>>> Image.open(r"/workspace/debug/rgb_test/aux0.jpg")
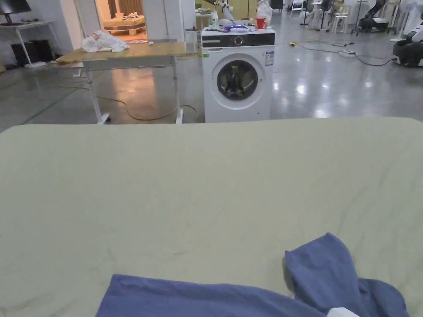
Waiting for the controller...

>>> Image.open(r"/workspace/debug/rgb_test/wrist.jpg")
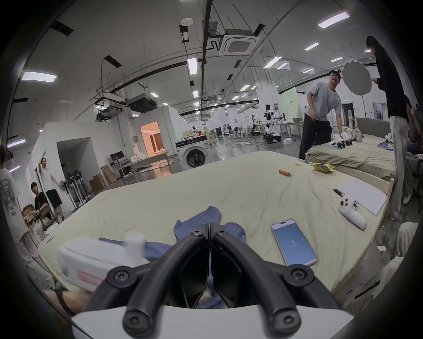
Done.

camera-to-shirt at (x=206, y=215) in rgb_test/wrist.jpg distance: 44.0 cm.
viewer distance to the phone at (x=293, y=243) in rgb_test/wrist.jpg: 22.4 cm.
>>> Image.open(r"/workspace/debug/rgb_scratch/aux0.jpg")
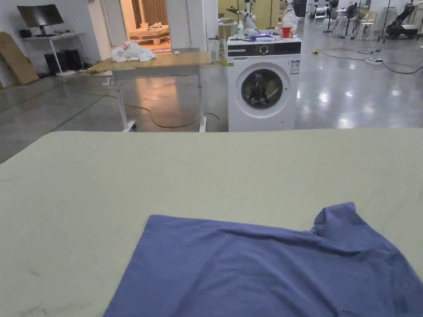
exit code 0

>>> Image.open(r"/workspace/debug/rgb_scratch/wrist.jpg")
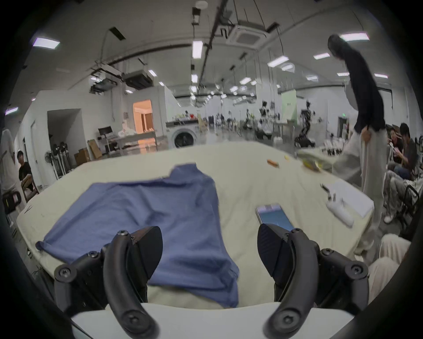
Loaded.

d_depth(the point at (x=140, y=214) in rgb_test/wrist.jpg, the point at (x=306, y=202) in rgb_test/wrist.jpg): 19.8 cm.
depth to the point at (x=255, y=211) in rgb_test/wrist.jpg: 40.5 cm.
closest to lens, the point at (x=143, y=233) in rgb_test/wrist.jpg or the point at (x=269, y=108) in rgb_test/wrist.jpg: The point at (x=143, y=233) in rgb_test/wrist.jpg.
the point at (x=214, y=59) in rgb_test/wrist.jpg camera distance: 564.0 cm.
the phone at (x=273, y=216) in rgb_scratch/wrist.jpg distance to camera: 27.5 cm.
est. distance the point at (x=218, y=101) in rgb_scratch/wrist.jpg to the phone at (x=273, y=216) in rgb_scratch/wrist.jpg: 891.0 cm.
